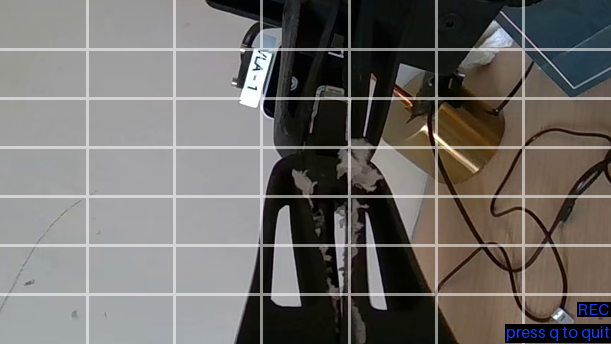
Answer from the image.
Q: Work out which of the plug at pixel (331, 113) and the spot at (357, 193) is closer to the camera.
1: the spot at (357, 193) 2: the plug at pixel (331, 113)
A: 1
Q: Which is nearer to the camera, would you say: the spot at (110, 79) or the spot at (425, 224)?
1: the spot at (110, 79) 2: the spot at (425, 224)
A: 1
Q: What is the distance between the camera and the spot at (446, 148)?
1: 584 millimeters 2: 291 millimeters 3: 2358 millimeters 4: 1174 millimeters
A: 1
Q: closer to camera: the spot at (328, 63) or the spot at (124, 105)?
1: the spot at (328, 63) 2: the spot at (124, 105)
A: 1
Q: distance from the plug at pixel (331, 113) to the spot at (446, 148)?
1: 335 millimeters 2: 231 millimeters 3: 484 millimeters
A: 3
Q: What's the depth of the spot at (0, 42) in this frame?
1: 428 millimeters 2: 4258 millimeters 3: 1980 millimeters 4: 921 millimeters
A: 1
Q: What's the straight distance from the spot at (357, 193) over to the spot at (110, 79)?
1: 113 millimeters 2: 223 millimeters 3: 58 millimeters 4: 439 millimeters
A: 4
